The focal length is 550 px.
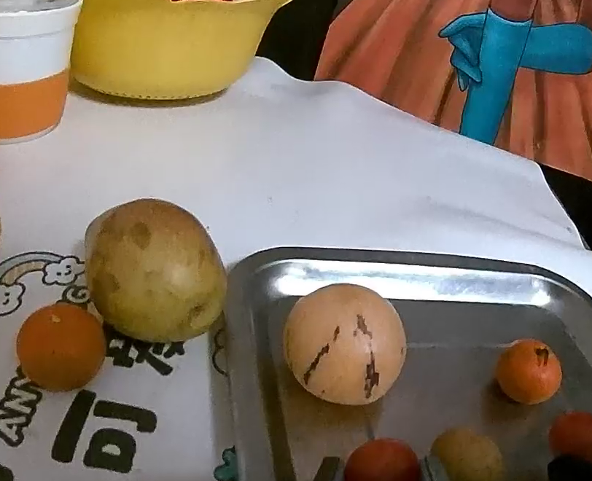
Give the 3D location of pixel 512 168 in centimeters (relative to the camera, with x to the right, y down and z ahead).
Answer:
(20.8, -7.6, 49.8)

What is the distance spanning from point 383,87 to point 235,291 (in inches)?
25.32

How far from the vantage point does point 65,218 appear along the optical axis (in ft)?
0.883

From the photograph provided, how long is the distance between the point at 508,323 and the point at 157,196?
0.675 ft

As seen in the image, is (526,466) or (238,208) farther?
(238,208)

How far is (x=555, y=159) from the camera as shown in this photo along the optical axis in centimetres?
83.4

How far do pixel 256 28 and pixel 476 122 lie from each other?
515 millimetres

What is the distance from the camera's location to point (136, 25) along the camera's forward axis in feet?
1.152

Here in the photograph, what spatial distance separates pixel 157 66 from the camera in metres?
0.384

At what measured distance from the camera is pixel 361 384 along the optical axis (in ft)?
0.598

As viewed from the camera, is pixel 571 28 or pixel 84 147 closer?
pixel 84 147

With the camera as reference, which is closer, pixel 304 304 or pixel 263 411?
pixel 263 411

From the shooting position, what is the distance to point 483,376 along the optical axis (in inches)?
8.83

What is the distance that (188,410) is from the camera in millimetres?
182

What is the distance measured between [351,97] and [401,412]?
404 millimetres

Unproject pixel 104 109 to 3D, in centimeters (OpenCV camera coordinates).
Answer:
(-15.1, -10.6, 40.0)

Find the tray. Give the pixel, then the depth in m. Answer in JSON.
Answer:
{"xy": [449, 280], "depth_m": 0.270}

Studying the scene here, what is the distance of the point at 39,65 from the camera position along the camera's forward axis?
0.311 m
